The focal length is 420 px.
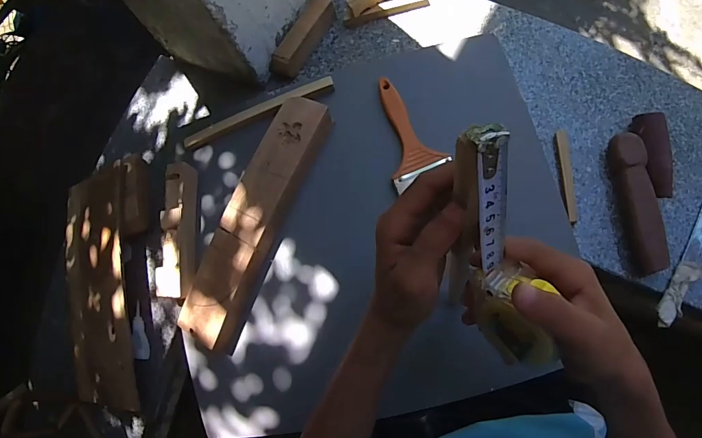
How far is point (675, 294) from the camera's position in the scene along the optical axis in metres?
0.355

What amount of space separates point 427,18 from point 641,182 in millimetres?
357

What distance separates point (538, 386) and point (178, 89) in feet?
2.063

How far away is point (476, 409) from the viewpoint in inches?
14.77

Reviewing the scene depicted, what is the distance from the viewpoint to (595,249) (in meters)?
0.401

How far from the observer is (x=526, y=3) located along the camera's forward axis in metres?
1.513

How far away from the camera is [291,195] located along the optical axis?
1.513ft

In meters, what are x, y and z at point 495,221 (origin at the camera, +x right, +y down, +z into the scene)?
(0.077, 0.002, 0.215)

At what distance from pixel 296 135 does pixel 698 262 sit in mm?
487

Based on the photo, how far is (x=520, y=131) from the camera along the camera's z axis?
438 mm

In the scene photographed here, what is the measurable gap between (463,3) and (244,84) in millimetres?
327

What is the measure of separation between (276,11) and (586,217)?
454 millimetres

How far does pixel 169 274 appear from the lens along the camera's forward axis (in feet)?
1.511

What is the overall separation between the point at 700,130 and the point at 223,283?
613 millimetres

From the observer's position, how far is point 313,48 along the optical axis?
1.816ft

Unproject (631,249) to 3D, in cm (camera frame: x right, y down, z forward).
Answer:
(29.6, 3.7, 37.8)

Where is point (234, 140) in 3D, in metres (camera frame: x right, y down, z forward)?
(-0.152, -0.095, 0.519)

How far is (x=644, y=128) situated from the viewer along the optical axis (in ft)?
1.262
